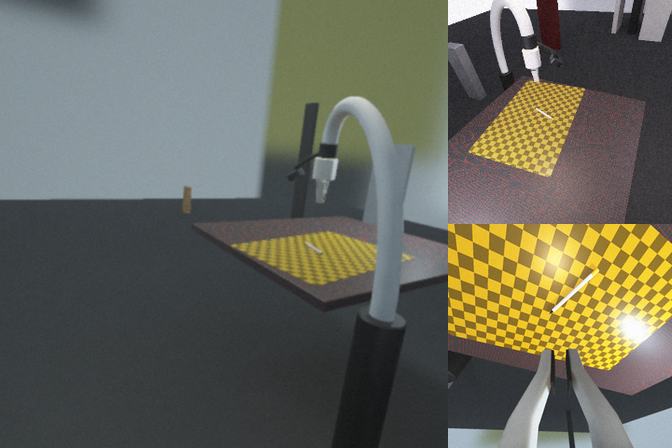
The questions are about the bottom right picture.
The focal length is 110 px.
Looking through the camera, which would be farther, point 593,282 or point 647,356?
point 647,356

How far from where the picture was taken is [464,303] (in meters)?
0.231

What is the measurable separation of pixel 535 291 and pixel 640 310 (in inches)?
10.40

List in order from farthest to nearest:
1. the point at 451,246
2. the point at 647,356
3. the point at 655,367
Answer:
the point at 655,367
the point at 647,356
the point at 451,246

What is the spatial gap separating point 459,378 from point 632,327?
6.677 ft

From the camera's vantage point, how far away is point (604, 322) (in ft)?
0.947

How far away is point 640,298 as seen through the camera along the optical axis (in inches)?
9.99

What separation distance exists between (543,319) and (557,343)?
0.296ft

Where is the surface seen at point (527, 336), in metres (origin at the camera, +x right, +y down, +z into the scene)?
(-0.093, 0.001, 0.299)

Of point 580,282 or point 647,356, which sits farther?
point 647,356

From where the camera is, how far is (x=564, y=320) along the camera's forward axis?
277mm

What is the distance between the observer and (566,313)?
264 millimetres

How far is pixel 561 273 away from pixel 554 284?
0.076ft

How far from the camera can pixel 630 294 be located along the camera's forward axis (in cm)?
24.5

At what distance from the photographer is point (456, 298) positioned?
0.733 feet

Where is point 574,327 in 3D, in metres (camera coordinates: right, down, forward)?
(0.039, -0.025, 0.291)

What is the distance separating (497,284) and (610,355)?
15.34 inches

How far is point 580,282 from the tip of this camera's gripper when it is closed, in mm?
182

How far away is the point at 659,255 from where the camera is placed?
0.663ft

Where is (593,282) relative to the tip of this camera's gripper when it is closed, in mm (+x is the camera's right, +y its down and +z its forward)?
(71, -132, 121)

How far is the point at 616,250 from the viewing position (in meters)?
0.192

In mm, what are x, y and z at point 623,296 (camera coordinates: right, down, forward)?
(147, -91, 247)

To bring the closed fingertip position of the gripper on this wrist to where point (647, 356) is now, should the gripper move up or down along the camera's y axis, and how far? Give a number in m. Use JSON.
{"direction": "down", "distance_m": 0.059}

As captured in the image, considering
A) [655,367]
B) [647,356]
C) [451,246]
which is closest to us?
[451,246]

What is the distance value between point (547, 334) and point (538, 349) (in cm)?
6.4

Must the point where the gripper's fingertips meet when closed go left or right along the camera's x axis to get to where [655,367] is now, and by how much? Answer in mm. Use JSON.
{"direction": "right", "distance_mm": 407}
